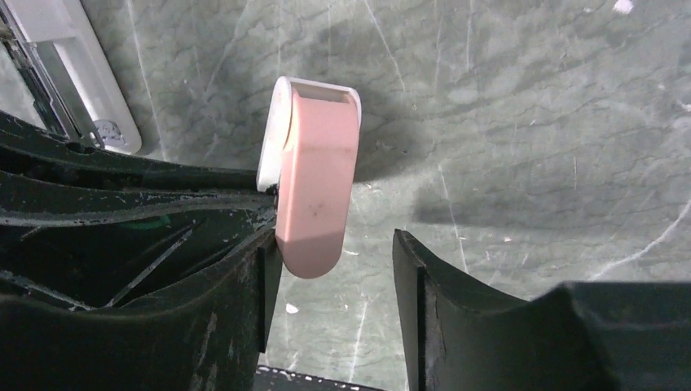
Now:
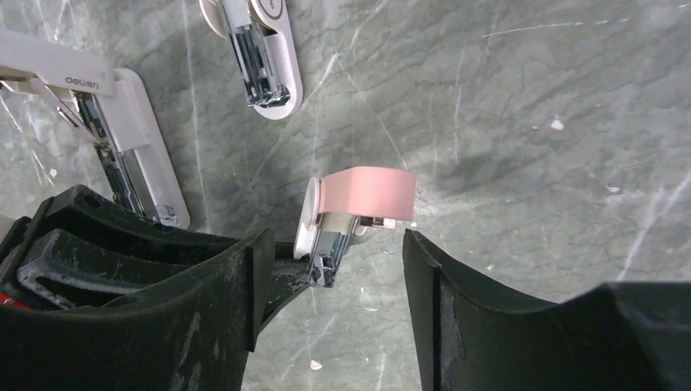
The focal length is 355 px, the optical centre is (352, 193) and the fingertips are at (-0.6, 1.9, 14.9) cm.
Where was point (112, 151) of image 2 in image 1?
[19, 41]
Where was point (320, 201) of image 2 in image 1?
[292, 121]
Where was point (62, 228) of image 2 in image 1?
out of view
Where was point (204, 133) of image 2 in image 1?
[143, 24]
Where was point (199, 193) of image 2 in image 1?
[147, 106]
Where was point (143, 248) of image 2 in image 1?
[50, 173]
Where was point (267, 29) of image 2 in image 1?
out of view
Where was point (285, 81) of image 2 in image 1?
out of view
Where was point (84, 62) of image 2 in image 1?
out of view
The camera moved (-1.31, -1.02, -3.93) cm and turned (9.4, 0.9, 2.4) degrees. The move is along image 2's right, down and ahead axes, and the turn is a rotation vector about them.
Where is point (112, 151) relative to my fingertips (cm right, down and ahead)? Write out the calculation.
Match in image 1: (19, 41)
Lens distortion: small
Without the rotation = (19, 41) rotated by (-9.4, -0.9, -2.4) degrees = (21, 118)
Parallax in x = 21 − 112 = -91 px
Pixels from centre = 21 − 352 = -331 px
Depth = (focal length × move right − pixels from centre × move ahead) ÷ parallax = (355 × (-1.31) − (-331) × (-3.93)) ÷ (-91) = (-465.05 − 1300.83) ÷ (-91) = -1765.88 ÷ (-91) = 19.4 cm
Right of the camera ≈ -13.3 cm
Down from the camera ≈ -2.3 cm
Offset = (right, down, depth) − fingertips = (-13.3, -2.3, 19.4) − (-0.6, 1.9, 14.9) = (-12.7, -4.2, 4.5) cm
Between the fingers? no
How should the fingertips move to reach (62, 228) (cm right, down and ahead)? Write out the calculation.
Match in image 1: out of view, so can't triangulate
Estimated depth ≈ 14.5 cm
Right of the camera ≈ -12.0 cm
Down from the camera ≈ 1.4 cm
Offset = (right, down, depth) − fingertips = (-12.0, 1.4, 14.5) − (-0.6, 1.9, 14.9) = (-11.4, -0.5, -0.4) cm
Between the fingers? no
